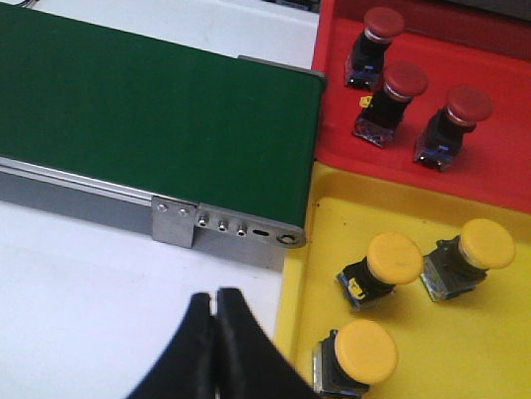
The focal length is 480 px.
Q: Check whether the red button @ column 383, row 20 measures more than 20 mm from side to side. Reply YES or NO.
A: YES
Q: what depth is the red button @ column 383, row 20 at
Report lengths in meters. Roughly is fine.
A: Looks like 0.45 m.
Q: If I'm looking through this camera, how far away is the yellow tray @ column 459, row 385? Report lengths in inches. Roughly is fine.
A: Maybe 14 in.
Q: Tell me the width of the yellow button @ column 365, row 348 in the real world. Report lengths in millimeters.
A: I'd say 36 mm.
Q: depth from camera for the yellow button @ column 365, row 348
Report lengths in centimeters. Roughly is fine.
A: Around 29 cm.
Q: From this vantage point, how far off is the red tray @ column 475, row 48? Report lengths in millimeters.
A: I'd estimate 558 mm.
